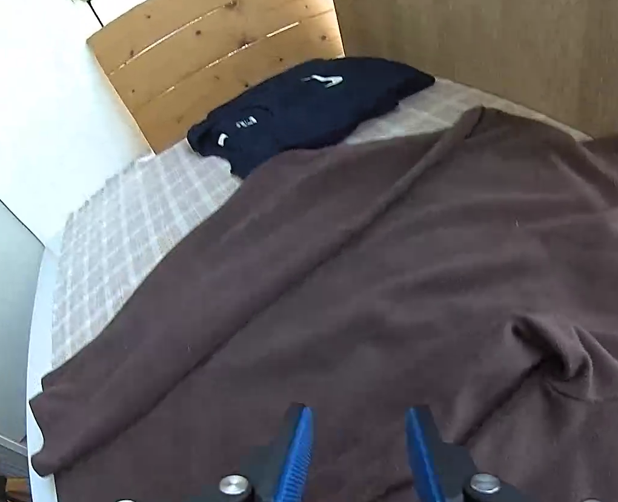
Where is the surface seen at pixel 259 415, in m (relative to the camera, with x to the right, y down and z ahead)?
(-0.030, 0.092, 0.197)

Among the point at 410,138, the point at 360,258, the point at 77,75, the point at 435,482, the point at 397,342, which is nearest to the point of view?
the point at 435,482

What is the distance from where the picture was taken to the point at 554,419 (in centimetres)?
13.4

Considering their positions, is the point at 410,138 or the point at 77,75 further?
the point at 77,75

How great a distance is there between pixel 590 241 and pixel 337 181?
189 mm

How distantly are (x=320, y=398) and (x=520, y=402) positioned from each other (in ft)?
0.34

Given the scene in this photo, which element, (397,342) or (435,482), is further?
(397,342)

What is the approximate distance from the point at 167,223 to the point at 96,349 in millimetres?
171

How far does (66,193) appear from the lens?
1.959 feet

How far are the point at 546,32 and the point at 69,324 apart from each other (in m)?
0.57

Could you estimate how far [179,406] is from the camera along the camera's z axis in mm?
220

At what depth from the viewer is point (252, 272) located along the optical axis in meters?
0.26

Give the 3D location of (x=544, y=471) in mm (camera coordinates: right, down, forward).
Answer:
(105, 96, 121)

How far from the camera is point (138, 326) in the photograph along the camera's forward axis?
0.27 meters

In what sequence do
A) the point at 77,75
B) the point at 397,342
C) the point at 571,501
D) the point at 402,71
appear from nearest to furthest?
the point at 571,501 < the point at 397,342 < the point at 402,71 < the point at 77,75

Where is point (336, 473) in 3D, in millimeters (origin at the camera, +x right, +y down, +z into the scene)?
(11, 108, 159)

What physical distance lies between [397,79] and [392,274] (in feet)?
0.96

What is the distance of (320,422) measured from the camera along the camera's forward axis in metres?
0.18

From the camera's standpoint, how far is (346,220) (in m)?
0.27

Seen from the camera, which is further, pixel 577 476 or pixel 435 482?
pixel 577 476

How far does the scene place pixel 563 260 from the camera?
7.43 inches

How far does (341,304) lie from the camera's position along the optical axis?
0.23 meters

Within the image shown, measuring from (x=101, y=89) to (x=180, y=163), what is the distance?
0.847 ft
